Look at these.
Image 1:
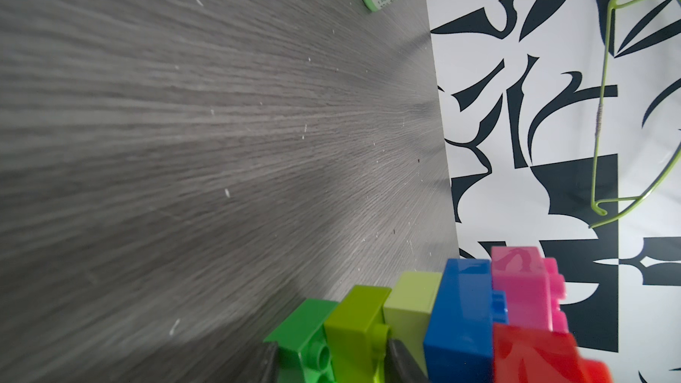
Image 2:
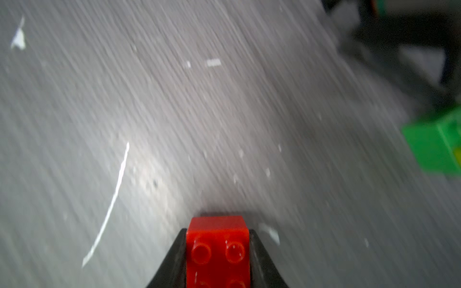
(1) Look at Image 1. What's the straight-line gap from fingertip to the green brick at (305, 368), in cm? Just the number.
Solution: 2.0
